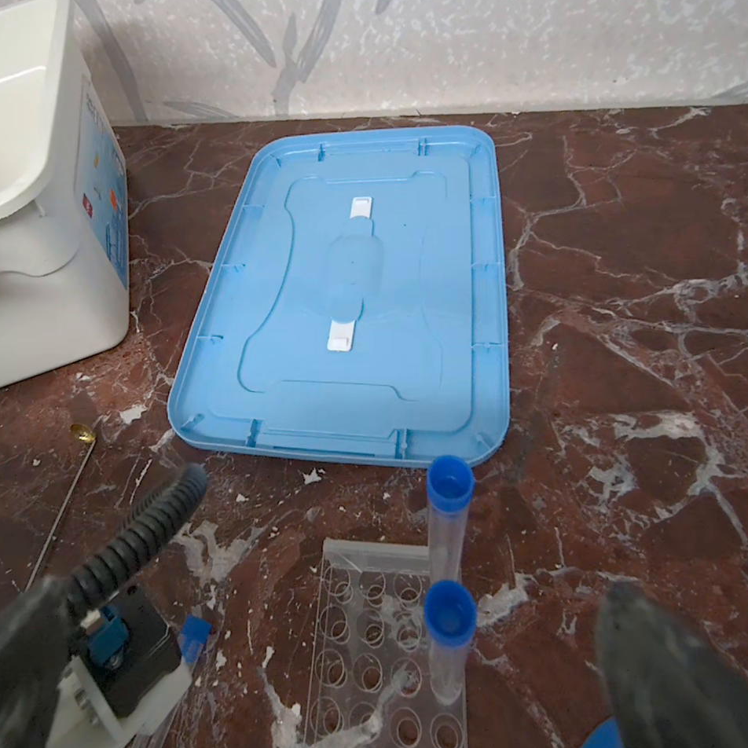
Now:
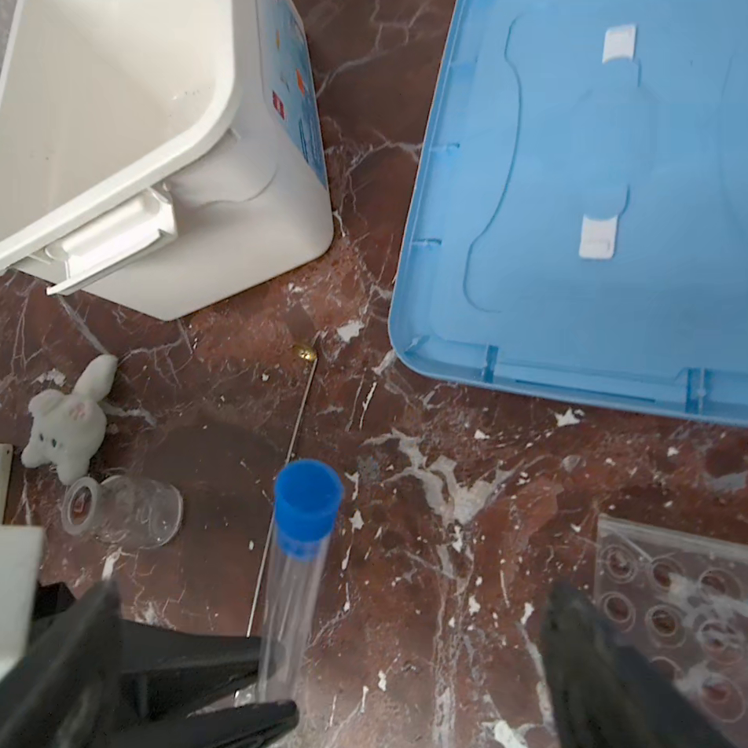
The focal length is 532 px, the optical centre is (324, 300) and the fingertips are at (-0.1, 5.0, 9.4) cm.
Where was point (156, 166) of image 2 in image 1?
out of view
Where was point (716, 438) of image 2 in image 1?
[415, 481]
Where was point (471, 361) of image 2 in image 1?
[238, 433]
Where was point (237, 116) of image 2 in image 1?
[44, 193]
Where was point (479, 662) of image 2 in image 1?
[221, 717]
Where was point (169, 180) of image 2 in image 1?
out of view
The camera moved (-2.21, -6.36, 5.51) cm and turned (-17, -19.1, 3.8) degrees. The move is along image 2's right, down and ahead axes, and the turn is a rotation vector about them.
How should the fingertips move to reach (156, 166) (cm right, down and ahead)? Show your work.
In image 1: out of view, so can't triangulate
Depth by eye ≈ 28.8 cm
Right of the camera ≈ -9.1 cm
Down from the camera ≈ -6.8 cm
From the fingertips = (right, down, depth) - fingertips = (-9.1, -6.8, 28.8) - (-0.1, 5.0, 9.4) = (-9.0, -11.8, 19.4) cm
If I closed now, would that point be between the fingertips? no
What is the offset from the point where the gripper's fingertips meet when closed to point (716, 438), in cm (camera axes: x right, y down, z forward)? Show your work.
In image 1: (415, 481)
Lens distortion: small
Without the rotation = (415, 481) rotated by (17, 19.1, -3.8) degrees = (614, 314)
Shift in y = 314 - 438 = -124 px
Pixels from centre = 314 - 300 = 14 px
Depth = (focal length * move down - pixels from centre * move ahead) / shift = (532 * (-6.36) - 14 * 5.51) / (-124) = (-3383.52 - 77.14) / (-124) = -3460.66 / (-124) = 27.9 cm
Right of the camera ≈ 20.7 cm
Down from the camera ≈ 6.7 cm
From the fingertips = (right, down, depth) - fingertips = (20.7, 6.7, 27.9) - (-0.1, 5.0, 9.4) = (20.8, 1.7, 18.5) cm
If I closed now, would that point be between the fingertips? no
